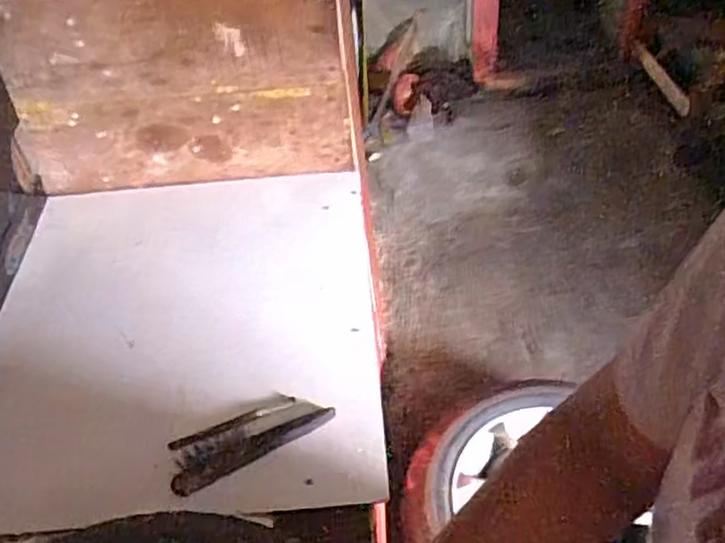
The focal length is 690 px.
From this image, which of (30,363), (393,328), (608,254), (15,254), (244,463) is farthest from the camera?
(608,254)

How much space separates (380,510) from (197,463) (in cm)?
22.4

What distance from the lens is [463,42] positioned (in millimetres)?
2443

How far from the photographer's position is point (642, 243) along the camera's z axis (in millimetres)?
1984

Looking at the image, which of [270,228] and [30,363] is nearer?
[30,363]

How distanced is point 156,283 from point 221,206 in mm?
186

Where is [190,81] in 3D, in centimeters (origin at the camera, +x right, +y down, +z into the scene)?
(-27.1, -30.1, 109.6)

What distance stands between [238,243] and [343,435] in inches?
15.10

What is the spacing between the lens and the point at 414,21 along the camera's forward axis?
2.300 m

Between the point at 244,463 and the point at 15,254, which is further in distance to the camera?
the point at 15,254

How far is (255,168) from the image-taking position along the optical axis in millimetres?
1200

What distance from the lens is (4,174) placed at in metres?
1.164

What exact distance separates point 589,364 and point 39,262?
49.19 inches

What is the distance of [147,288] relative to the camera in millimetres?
1036

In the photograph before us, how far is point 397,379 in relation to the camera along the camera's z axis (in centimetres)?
165.4

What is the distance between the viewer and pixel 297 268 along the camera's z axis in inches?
41.71

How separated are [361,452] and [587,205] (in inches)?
60.44

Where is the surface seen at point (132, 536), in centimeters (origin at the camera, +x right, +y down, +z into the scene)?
(-21.7, 25.0, 65.3)

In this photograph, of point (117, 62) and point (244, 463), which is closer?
point (244, 463)

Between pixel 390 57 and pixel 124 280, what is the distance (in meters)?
1.506

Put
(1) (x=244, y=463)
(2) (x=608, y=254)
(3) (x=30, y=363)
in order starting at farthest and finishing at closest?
(2) (x=608, y=254)
(3) (x=30, y=363)
(1) (x=244, y=463)

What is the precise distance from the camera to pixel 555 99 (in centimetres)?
245.0

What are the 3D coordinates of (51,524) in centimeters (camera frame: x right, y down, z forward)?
(-36.3, 29.6, 81.1)
